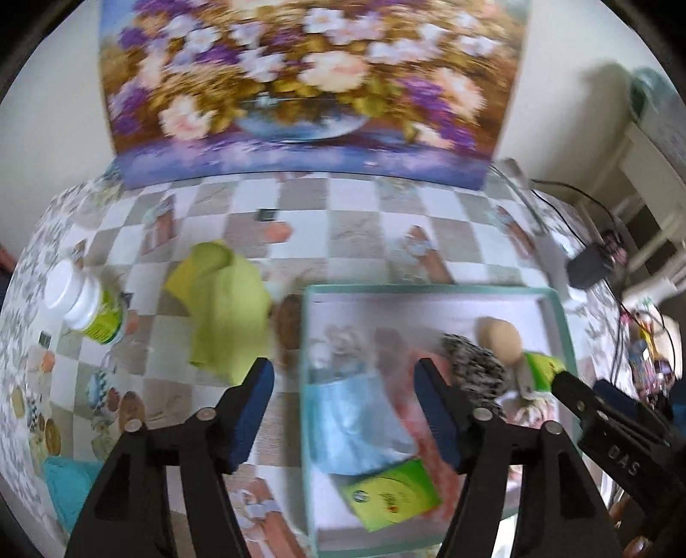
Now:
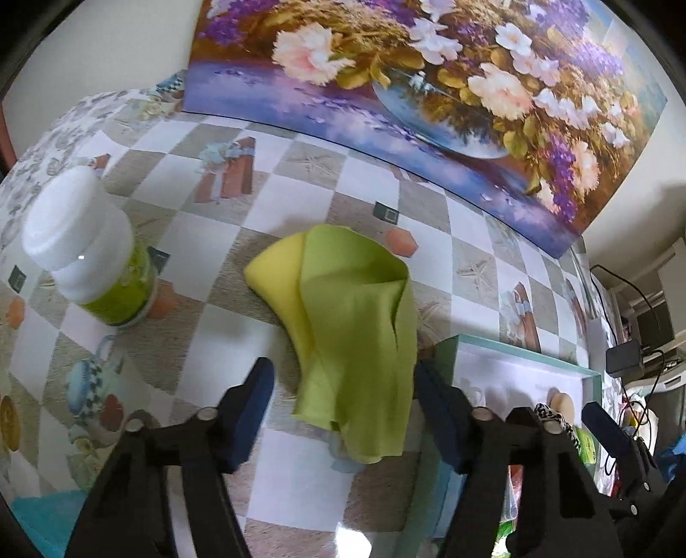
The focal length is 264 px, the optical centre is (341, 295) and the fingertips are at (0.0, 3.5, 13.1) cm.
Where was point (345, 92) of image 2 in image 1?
[221, 135]
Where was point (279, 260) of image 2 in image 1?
[182, 275]
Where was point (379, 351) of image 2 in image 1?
[216, 316]
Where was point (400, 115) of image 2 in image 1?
[264, 132]
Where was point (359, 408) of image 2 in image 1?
[218, 356]
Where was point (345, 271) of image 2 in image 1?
[209, 269]
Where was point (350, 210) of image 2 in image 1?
[238, 224]
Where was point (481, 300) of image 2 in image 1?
[361, 253]
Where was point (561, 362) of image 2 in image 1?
[487, 288]
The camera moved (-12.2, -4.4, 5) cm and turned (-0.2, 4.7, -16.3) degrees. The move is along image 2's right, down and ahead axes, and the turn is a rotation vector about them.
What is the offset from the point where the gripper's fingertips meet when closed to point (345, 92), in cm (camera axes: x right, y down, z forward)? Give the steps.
In image 1: (221, 135)
Lens distortion: too large to triangulate
Depth ≈ 21.6 cm
Right of the camera ≈ 0.4 cm
Down from the camera ≈ -21.1 cm
From the fingertips = (right, down, depth) - fingertips = (0.4, -21.1, 21.6) - (0.0, 3.5, 13.1) = (0.4, -24.6, 8.5) cm
Would closing now pinch that exact spot? no
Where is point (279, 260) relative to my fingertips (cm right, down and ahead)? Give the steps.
In image 1: (182, 275)
Lens distortion: too large to triangulate
Depth ≈ 15.6 cm
Right of the camera = (x - centre x) * depth / focal length = (279 - 341) * 15.6 / 264 = -3.7 cm
Down from the camera = (y - centre y) * depth / focal length = (260 - 295) * 15.6 / 264 = -2.1 cm
From the fingertips = (right, down, depth) - fingertips = (-3.7, -2.1, 15.6) - (0.0, 3.5, 13.1) = (-3.7, -5.6, 2.5) cm
Would closing now pinch that exact spot? no
